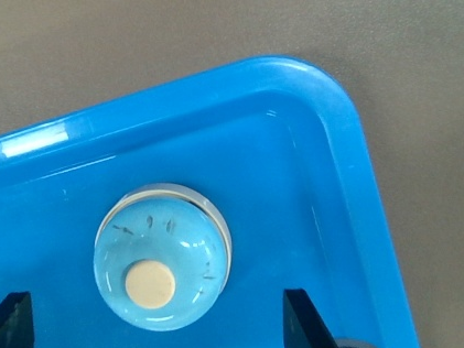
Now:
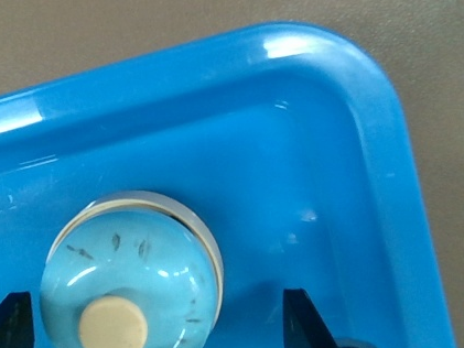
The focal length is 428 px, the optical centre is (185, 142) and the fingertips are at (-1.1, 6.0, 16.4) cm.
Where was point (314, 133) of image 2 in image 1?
[297, 136]
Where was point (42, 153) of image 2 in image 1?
[87, 157]
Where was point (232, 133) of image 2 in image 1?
[234, 137]
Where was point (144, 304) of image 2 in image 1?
[172, 265]
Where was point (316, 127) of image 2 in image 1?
[298, 131]
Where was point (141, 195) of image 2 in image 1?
[166, 186]
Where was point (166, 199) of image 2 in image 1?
[186, 189]
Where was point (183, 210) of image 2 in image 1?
[199, 197]
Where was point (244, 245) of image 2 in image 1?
[246, 221]
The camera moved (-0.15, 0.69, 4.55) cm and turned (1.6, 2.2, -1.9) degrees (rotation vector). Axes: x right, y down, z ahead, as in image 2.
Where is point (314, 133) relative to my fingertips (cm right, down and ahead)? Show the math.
In image 1: (297, 136)
Lens distortion: small
With the camera's turn undone = (297, 136) rotated by (-1.6, -2.2, 1.9) degrees = (280, 151)
Disparity in x = 280 − 314 = -34 px
Pixels from centre = 280 − 185 = 95 px
Depth = (focal length × move right − pixels from centre × move ahead) / disparity = (428 × (-0.15) − 95 × 4.55) / (-34) = (-64.2 − 432.25) / (-34) = -496.45 / (-34) = 14.6 cm
Right of the camera = (x − centre x) × depth / focal length = (314 − 185) × 14.6 / 428 = 4.4 cm
Down from the camera = (y − centre y) × depth / focal length = (133 − 142) × 14.6 / 428 = -0.3 cm
From the fingertips = (right, down, depth) − fingertips = (4.4, -0.3, 14.6) − (-1.1, 6.0, 16.4) = (5.5, -6.3, -1.8) cm
Between the fingers? no
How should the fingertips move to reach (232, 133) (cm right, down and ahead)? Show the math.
In image 1: (234, 137)
Lens distortion: small
With the camera's turn undone = (234, 137) rotated by (-1.6, -2.2, 1.9) degrees = (217, 150)
Disparity in y = 150 − 133 = 17 px
Pixels from centre = 150 − 142 = 8 px
Depth = (focal length × move down − pixels from centre × move ahead) / disparity = (428 × 0.69 − 8 × 4.55) / 17 = (295.32 − 36.4) / 17 = 258.92 / 17 = 15.2 cm
Right of the camera = (x − centre x) × depth / focal length = (232 − 185) × 15.2 / 428 = 1.7 cm
Down from the camera = (y − centre y) × depth / focal length = (133 − 142) × 15.2 / 428 = -0.3 cm
From the fingertips = (right, down, depth) − fingertips = (1.7, -0.3, 15.2) − (-1.1, 6.0, 16.4) = (2.8, -6.3, -1.2) cm
Between the fingers? no
